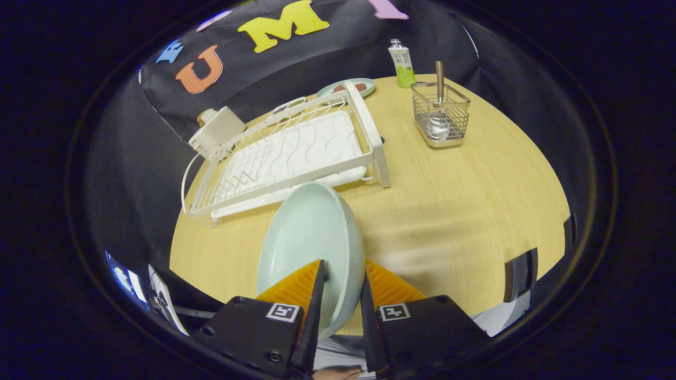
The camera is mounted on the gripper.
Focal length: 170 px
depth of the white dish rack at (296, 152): 13.3 in.
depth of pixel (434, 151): 10.2 in.
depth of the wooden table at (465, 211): 7.2 in.
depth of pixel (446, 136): 9.0 in.
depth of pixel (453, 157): 9.5 in.
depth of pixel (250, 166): 14.3 in.
